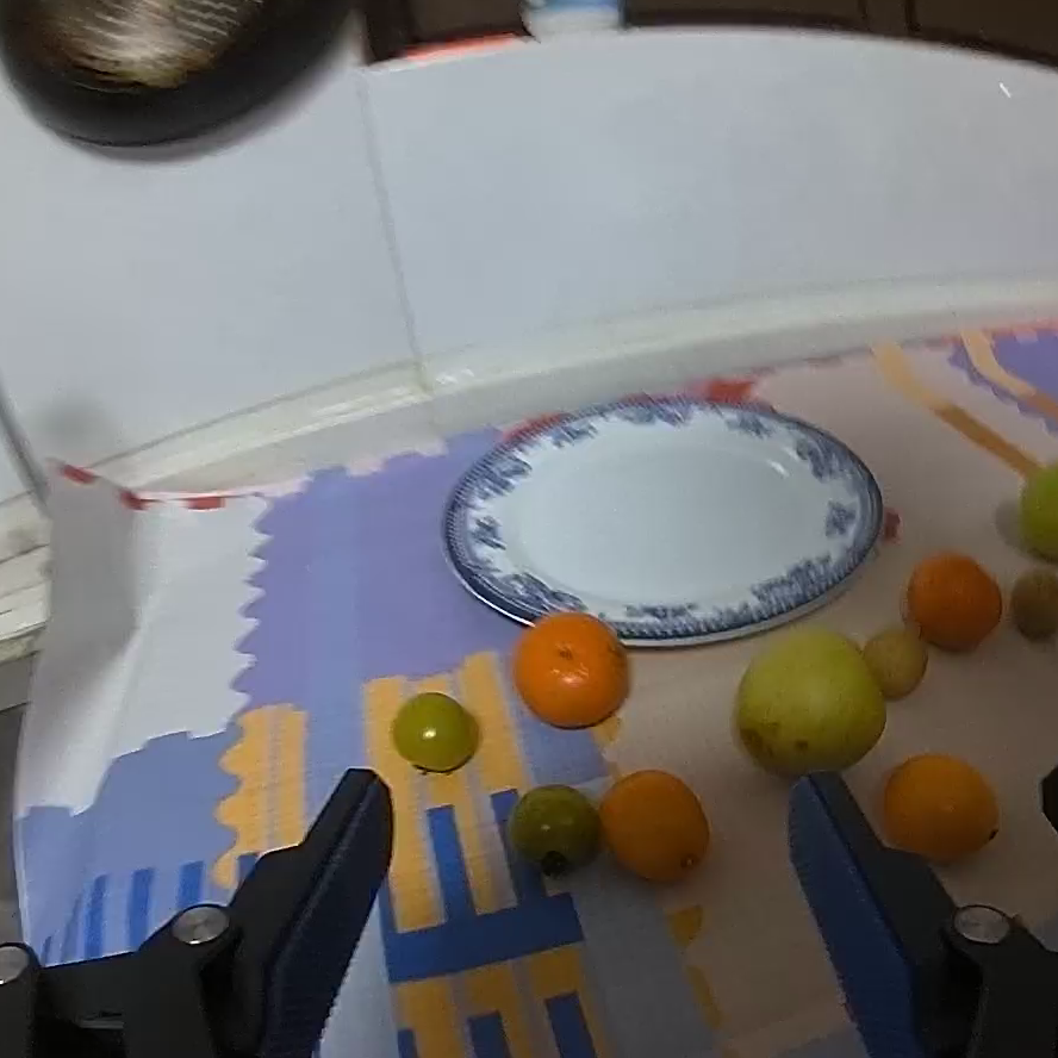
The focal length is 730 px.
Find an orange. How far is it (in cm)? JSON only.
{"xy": [652, 823], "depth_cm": 20.6}
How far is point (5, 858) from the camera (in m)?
0.27
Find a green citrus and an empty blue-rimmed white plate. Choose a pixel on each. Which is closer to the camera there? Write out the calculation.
Green citrus: pixel (553, 827), depth: about 21.3 cm
Empty blue-rimmed white plate: pixel (838, 473), depth: about 36.9 cm
Compare the depths: 21.3 < 36.9
Answer: green citrus
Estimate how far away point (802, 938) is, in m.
0.19
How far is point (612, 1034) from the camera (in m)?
0.18
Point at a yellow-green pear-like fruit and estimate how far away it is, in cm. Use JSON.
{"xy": [808, 701], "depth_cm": 21.7}
